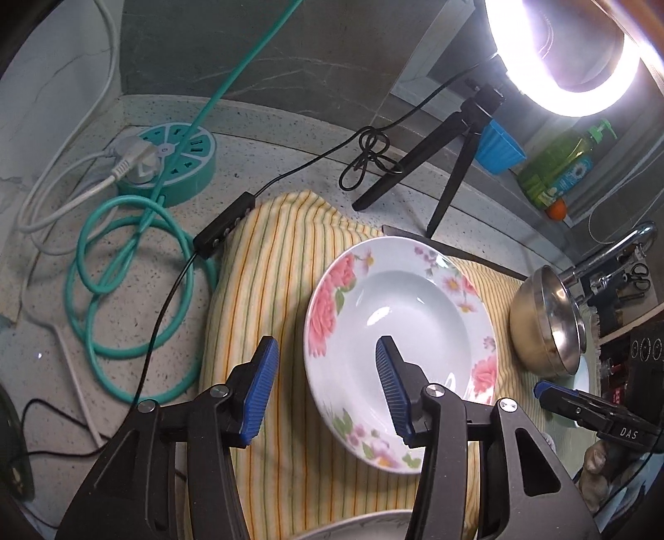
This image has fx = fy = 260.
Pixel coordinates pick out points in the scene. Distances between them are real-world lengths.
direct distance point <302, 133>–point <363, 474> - 13.9 inches
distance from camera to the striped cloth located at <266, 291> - 6.7 inches
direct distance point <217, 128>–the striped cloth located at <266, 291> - 9.5 inches
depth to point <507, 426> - 2.1 inches
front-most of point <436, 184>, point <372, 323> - point <372, 323>
